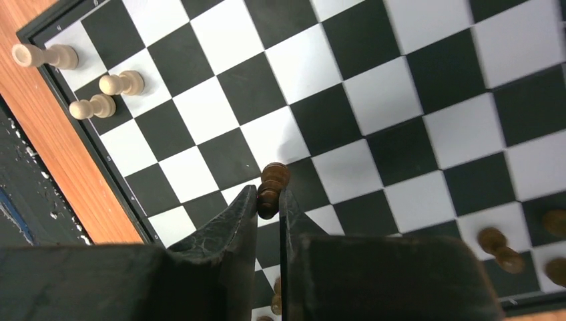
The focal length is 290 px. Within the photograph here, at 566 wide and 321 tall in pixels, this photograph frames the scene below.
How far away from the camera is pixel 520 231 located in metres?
0.178

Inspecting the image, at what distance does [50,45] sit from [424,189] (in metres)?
0.271

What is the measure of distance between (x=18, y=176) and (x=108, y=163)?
5.01 inches

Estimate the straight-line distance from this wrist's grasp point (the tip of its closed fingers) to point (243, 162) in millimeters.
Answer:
55

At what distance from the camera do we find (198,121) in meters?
0.195

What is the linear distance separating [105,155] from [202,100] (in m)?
0.095

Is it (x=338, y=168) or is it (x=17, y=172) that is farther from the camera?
(x=17, y=172)

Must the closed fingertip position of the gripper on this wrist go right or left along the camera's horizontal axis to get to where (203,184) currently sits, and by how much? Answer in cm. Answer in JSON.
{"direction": "left", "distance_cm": 5.0}

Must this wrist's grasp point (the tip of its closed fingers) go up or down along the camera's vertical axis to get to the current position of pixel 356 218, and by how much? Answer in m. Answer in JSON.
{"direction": "down", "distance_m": 0.022}

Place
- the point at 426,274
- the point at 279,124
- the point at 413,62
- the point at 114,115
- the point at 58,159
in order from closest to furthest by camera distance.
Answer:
the point at 426,274, the point at 413,62, the point at 279,124, the point at 114,115, the point at 58,159

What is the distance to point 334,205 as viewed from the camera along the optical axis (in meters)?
0.195

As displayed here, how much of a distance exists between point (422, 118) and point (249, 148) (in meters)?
0.108

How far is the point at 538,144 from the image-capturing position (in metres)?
0.161

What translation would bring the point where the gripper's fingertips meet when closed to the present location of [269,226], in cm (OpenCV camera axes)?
(-0.2, 3.1, 6.1)

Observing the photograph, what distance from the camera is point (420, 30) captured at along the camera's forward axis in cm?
15.4

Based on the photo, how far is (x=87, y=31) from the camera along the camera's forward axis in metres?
0.190

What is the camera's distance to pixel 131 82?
185 millimetres

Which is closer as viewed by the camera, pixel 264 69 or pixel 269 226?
pixel 264 69

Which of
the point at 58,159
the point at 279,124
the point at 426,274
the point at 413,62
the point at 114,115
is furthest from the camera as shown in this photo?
the point at 58,159

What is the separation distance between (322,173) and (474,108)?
0.311 ft

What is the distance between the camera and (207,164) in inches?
8.02

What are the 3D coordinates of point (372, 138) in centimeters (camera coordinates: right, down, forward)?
(5.7, -1.2, 17.6)

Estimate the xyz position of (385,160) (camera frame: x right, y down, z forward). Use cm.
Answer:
(6.6, 0.1, 17.9)

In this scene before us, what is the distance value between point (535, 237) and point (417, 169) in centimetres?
8.6

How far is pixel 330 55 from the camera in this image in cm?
16.6

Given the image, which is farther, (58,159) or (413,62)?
(58,159)

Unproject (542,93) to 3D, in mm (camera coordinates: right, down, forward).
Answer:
(141, -35, 153)
